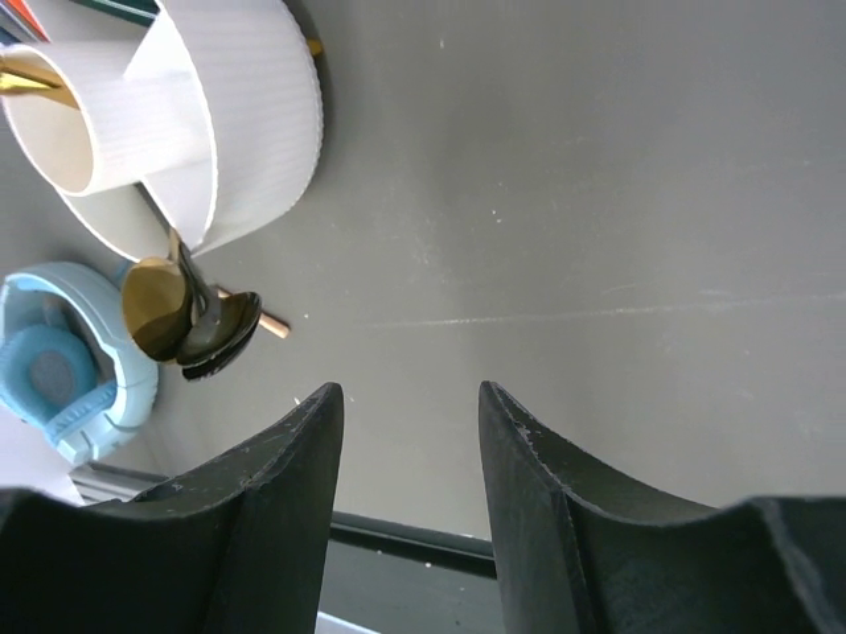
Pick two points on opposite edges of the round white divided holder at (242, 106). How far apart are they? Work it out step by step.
True size: about 13.8 cm
Edges: (37, 169), (317, 87)
Size in pixels = sqrt((317 - 37)^2 + (169 - 87)^2) = 292 px
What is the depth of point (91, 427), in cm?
48.5
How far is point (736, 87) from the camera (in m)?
0.197
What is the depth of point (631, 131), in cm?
22.1
